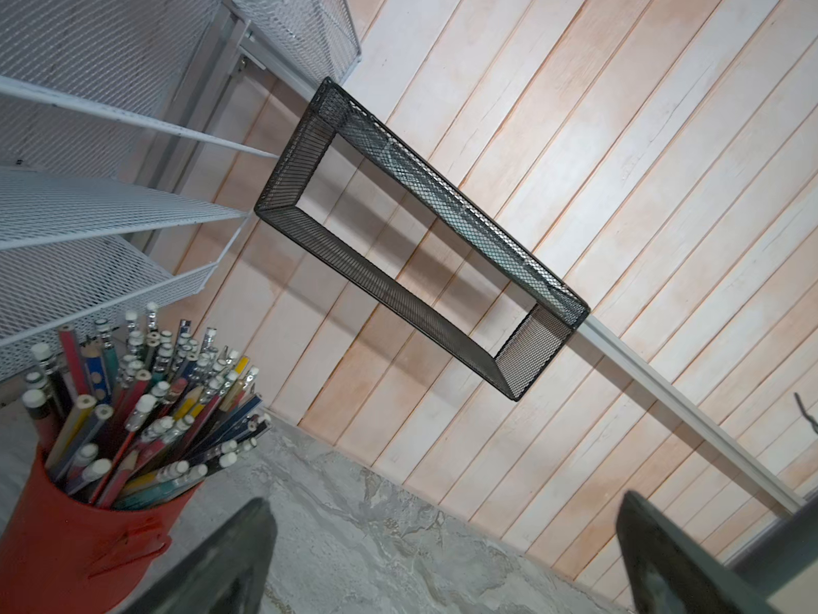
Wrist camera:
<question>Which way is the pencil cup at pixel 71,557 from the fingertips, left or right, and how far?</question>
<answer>left 222 mm</answer>
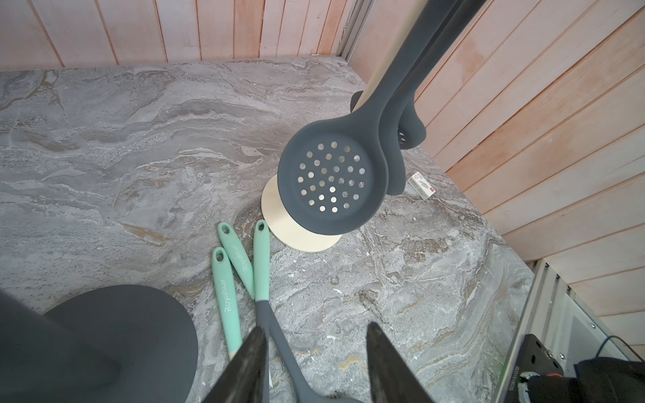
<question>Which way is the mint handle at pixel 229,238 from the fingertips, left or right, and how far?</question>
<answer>left 109 mm</answer>
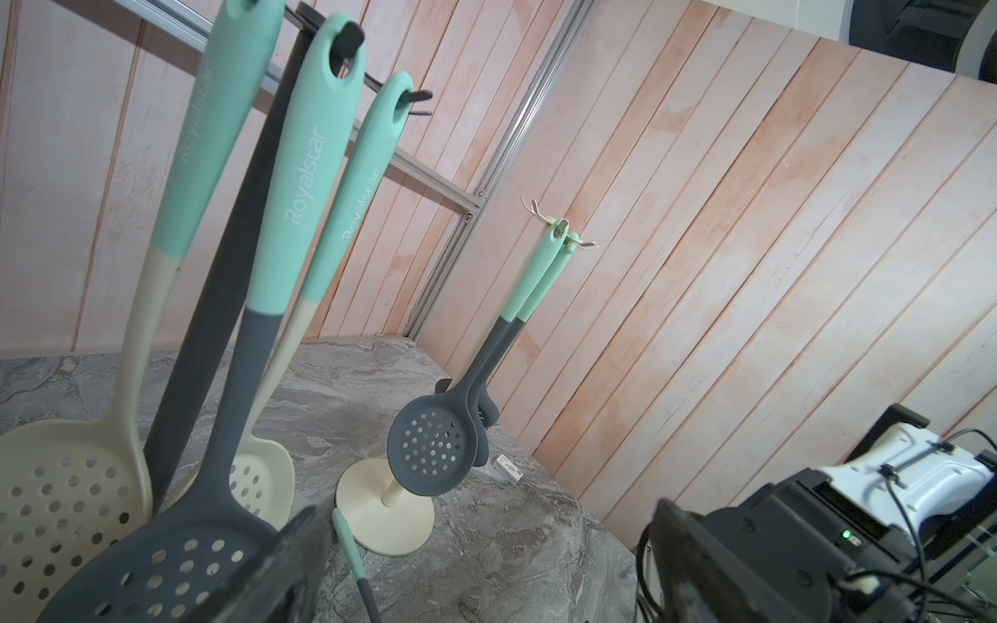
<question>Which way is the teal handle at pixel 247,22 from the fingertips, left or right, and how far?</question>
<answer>left 82 mm</answer>
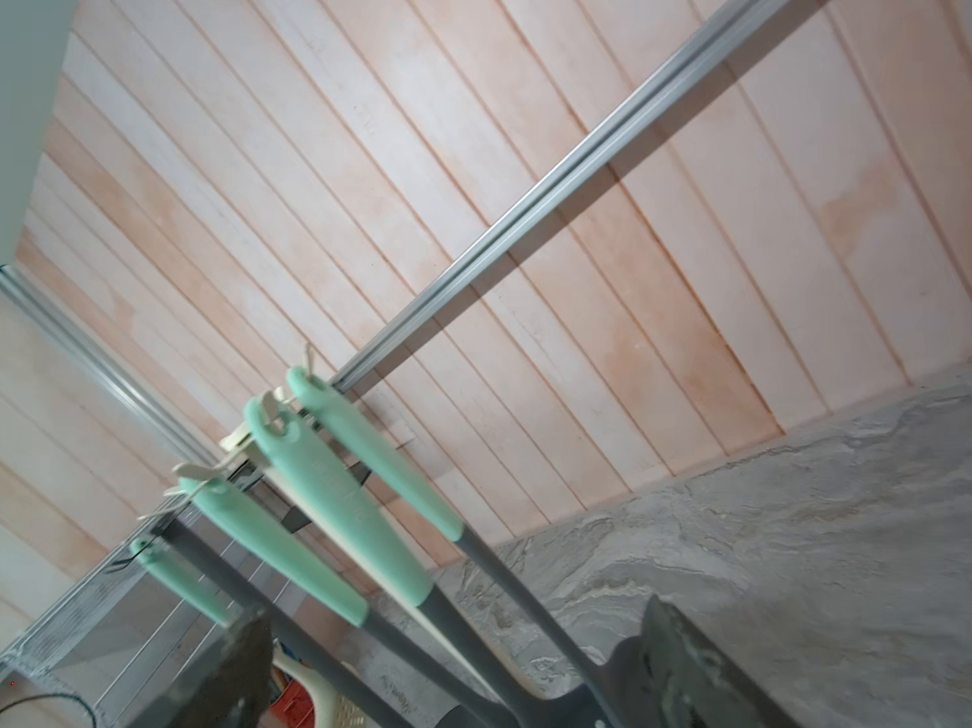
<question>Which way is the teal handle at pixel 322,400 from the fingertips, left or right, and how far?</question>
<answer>left 65 mm</answer>
